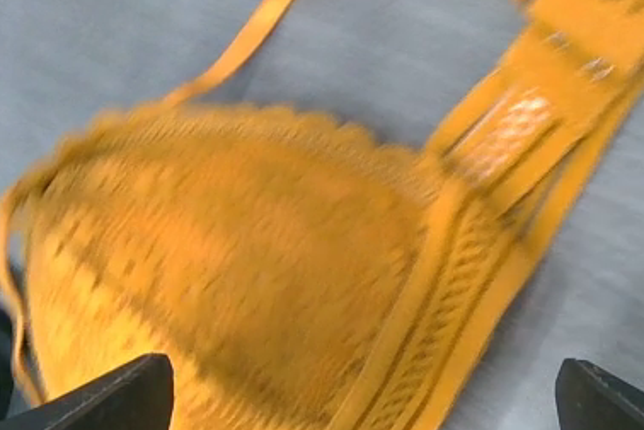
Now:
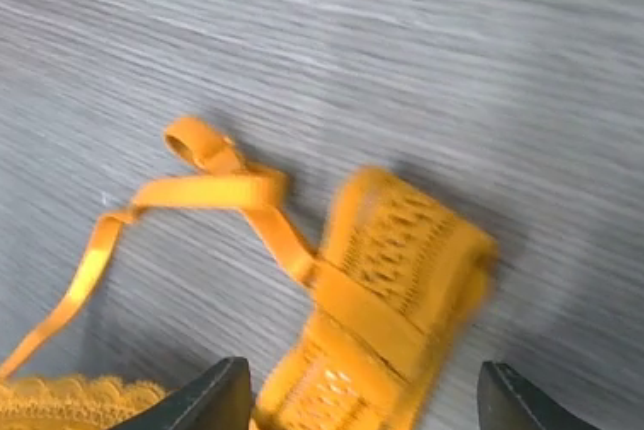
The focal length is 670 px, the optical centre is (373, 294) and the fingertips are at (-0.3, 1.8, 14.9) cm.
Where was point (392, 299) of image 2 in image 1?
out of view
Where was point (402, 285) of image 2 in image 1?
out of view
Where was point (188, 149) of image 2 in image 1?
out of view
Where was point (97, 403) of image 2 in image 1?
[268, 127]
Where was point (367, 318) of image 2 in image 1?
[589, 24]
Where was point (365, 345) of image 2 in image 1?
[579, 55]
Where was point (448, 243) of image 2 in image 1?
out of view
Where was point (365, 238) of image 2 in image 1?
out of view
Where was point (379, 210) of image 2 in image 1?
out of view
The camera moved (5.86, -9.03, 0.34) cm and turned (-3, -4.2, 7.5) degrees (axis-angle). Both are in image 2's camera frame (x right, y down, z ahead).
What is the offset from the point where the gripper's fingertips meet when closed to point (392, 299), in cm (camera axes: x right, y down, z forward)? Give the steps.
Same point in image 1: out of view, so can't triangulate
Depth ≈ 14.9 cm
Right of the camera = (x - centre x) × depth / focal length = (392 - 373) × 14.9 / 670 = 0.4 cm
Down from the camera = (y - centre y) × depth / focal length = (299 - 294) × 14.9 / 670 = 0.1 cm
From the fingertips = (right, down, depth) - fingertips = (0.4, 0.1, 14.9) - (-0.3, 1.8, 14.9) = (0.7, -1.7, 0.0) cm
Would closing now pinch that exact spot? maybe
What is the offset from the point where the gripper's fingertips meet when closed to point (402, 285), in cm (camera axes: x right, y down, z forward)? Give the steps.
Same point in image 1: out of view, so can't triangulate
Depth ≈ 14.6 cm
Right of the camera = (x - centre x) × depth / focal length = (402 - 373) × 14.6 / 670 = 0.6 cm
Down from the camera = (y - centre y) × depth / focal length = (285 - 294) × 14.6 / 670 = -0.2 cm
From the fingertips = (right, down, depth) - fingertips = (0.6, -0.2, 14.6) - (-0.3, 1.8, 14.9) = (0.9, -2.0, -0.3) cm
Would closing now pinch that exact spot? maybe
